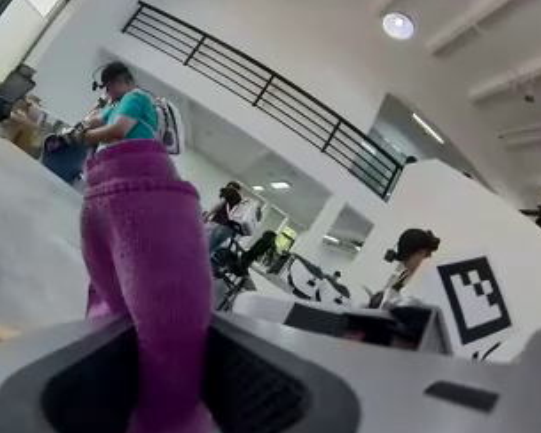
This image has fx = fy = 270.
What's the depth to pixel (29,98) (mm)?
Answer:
Along the camera's viewing axis, pixel (29,98) is 2632 mm out.
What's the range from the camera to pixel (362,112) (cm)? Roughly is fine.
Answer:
The z-distance from the camera to pixel (362,112) is 544 cm.
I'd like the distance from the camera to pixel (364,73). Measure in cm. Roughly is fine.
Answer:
From the viewpoint of this photo, pixel (364,73) is 538 cm away.
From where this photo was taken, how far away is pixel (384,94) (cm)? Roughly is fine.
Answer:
From the viewpoint of this photo, pixel (384,94) is 553 cm away.
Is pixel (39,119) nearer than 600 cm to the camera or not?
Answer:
yep
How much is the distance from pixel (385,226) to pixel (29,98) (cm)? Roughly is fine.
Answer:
From pixel (385,226) to pixel (29,98) it is 636 cm.
